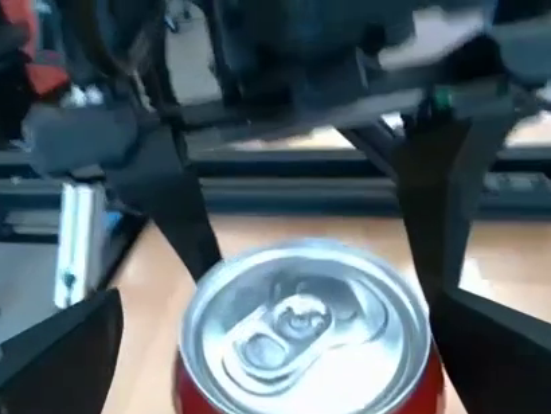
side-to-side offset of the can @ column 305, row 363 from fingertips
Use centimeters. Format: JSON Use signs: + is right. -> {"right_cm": 0.6}
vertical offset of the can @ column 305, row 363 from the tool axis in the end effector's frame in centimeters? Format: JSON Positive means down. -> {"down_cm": 0.5}
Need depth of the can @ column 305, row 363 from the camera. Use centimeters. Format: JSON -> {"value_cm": 9.9}
